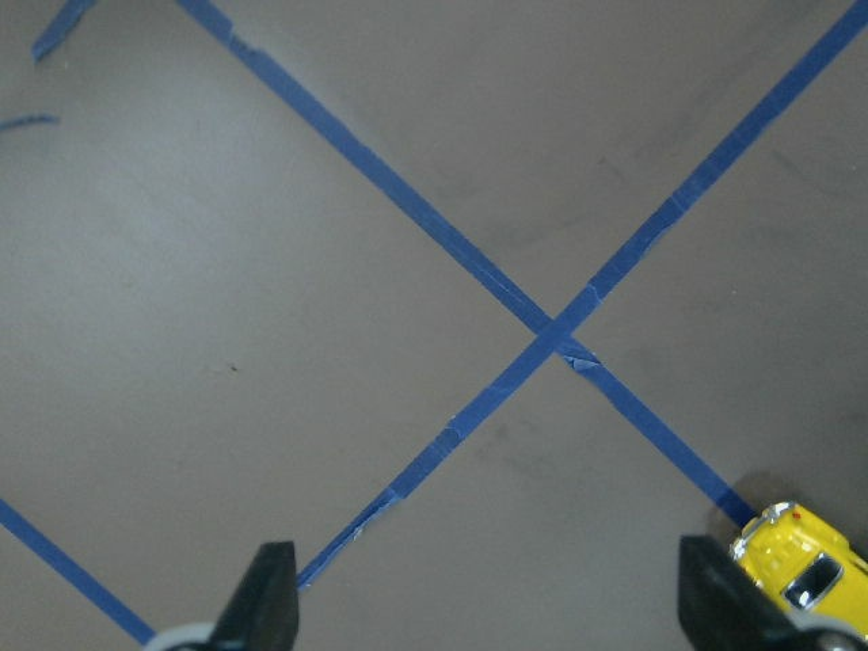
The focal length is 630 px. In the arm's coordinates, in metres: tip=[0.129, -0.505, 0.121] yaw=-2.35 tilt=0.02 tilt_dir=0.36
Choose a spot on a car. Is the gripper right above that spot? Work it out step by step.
Car: at (794, 555)
Going straight down, the gripper lands at: (470, 430)
Offset right in the picture ≈ 0.136 m
Offset up in the picture ≈ -0.050 m
Picture right, in the arm's axes = (cos(yaw), sin(yaw)) = (cos(-2.35), sin(-2.35)) = (-0.703, -0.711)
Picture up, in the arm's axes = (-sin(yaw), cos(yaw)) = (0.711, -0.703)
Move = offset right × picture right + offset up × picture up = 0.136 × (-0.703, -0.711) + (-0.050) × (0.711, -0.703) = (-0.131, -0.062) m
Target = tip + move = (0.129, -0.505) + (-0.131, -0.062) = (-0.002, -0.567) m
Distance to move = √((-0.131)² + (-0.062)²) = 0.145 m
Lined up (within 0.02 m)? 0.145 ≥ 0.02, so no
